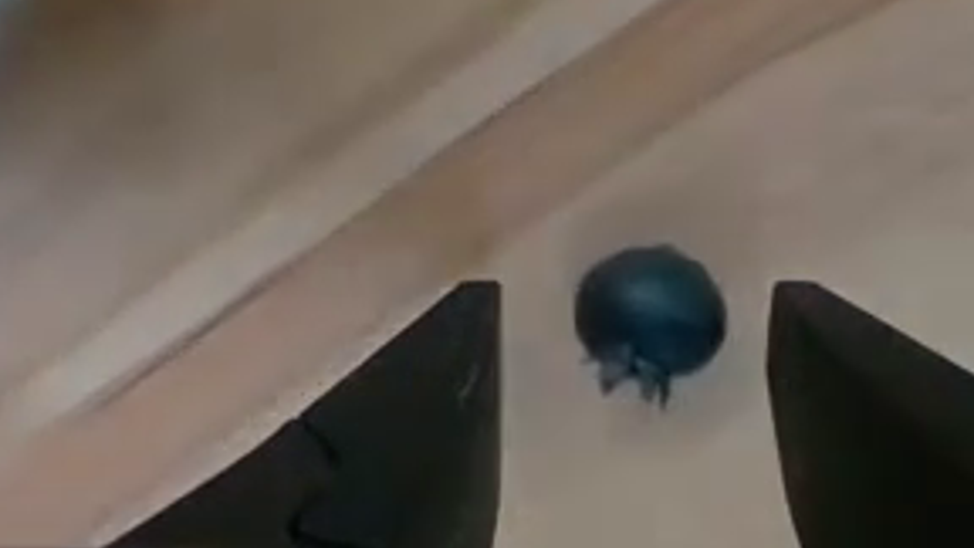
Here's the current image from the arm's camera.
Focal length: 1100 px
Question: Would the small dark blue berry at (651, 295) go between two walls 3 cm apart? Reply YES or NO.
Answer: YES

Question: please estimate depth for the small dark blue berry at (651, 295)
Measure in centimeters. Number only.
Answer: 11.2

